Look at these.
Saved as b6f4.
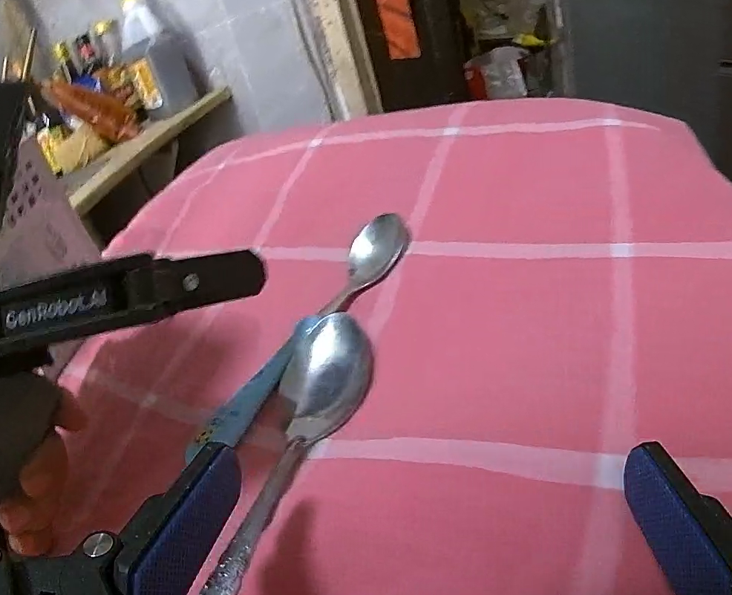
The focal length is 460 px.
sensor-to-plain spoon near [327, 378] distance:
165 millimetres.
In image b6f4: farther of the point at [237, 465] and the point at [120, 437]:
The point at [120, 437].
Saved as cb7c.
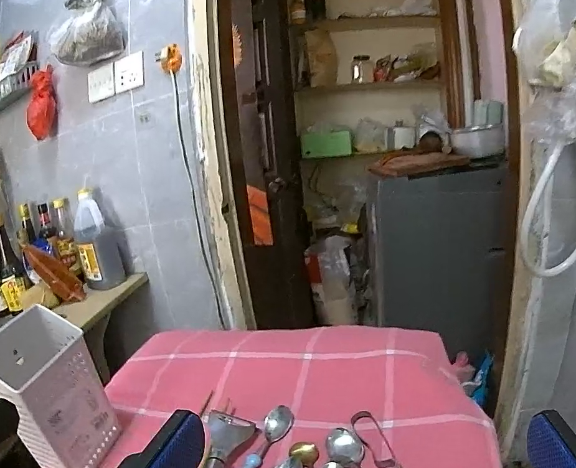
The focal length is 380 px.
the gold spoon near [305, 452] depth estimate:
317 millimetres.
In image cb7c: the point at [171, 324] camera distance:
976 millimetres.
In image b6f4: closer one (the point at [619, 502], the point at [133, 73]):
The point at [619, 502].
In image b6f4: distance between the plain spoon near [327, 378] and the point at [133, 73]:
786 millimetres.
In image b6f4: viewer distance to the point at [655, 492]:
78 millimetres.
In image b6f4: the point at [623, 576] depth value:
81 millimetres.
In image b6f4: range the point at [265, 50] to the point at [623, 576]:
804 millimetres.
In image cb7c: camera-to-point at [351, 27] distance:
1897 millimetres.
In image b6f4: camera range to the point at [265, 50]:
680 millimetres.
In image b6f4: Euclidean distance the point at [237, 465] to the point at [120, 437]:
125 millimetres.
